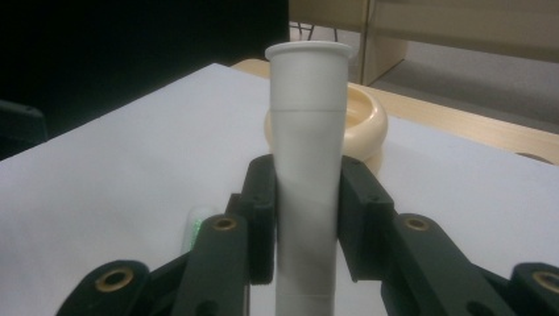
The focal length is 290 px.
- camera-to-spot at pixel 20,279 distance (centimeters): 25.2
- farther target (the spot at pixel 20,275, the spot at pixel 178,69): spot at pixel 178,69
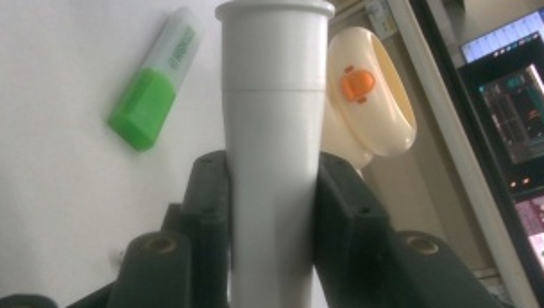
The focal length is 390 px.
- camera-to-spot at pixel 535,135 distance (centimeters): 169.5
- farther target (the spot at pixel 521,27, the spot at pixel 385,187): spot at pixel 521,27
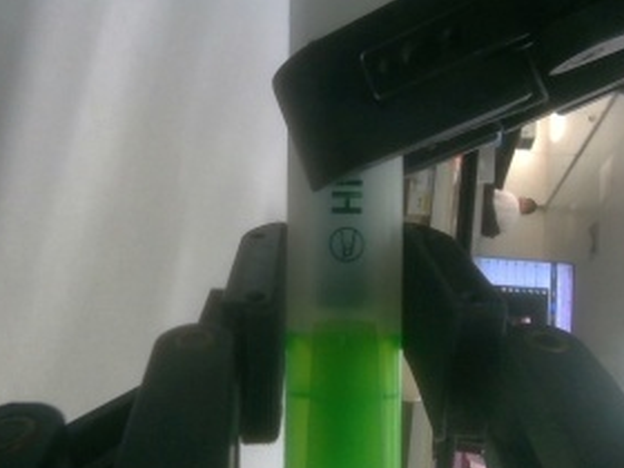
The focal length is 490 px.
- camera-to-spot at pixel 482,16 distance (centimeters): 6.1
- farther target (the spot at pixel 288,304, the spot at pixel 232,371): spot at pixel 288,304
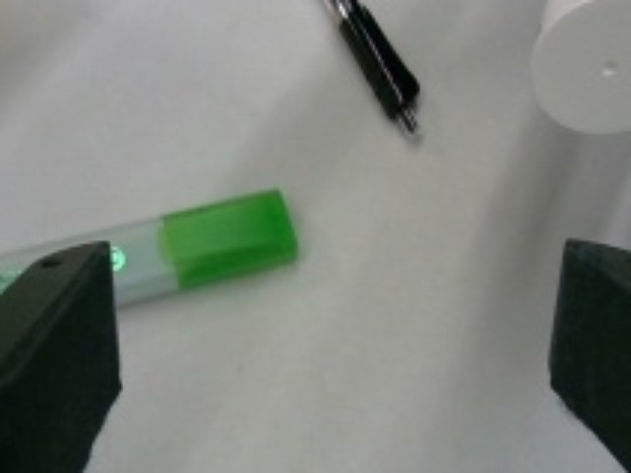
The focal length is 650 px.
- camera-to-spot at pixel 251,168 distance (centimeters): 22.6
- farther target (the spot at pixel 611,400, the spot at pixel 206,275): spot at pixel 206,275
